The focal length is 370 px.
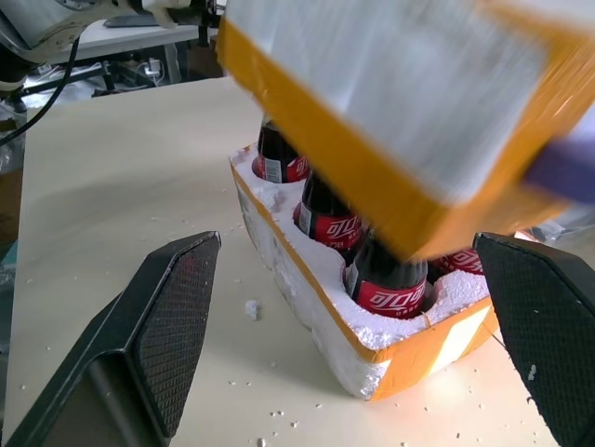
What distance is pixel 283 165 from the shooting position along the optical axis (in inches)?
13.00

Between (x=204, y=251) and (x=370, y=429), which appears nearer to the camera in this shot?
(x=204, y=251)

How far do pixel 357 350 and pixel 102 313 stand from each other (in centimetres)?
18.0

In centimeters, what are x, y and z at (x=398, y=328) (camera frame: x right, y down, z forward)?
(6.1, 6.2, 21.5)

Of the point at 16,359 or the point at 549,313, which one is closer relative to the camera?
the point at 549,313

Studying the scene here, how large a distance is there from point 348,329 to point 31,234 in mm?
400

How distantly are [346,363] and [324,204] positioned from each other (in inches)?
4.37

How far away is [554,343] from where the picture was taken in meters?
0.070

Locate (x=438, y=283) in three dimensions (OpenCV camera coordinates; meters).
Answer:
(0.098, 0.041, 0.247)

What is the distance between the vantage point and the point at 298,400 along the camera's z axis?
27.1cm

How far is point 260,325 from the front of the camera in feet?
1.050

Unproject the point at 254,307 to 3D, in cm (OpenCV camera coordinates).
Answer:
(-3.6, 7.7, 33.2)

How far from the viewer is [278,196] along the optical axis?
0.316 metres

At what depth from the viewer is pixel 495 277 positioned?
9.3 cm

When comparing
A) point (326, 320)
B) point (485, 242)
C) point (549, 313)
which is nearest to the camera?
point (549, 313)

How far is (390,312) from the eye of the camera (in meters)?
0.229

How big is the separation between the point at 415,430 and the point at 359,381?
58 millimetres

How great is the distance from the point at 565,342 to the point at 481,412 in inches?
9.50

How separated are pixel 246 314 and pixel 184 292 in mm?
262

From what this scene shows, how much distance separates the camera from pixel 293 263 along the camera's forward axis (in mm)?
282

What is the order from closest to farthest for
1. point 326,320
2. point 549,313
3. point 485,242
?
point 549,313 < point 485,242 < point 326,320

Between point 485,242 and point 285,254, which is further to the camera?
point 285,254

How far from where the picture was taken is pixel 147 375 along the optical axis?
6.1 cm
